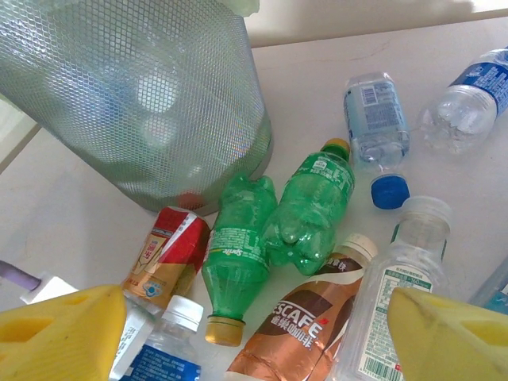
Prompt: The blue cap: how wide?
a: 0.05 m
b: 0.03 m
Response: b

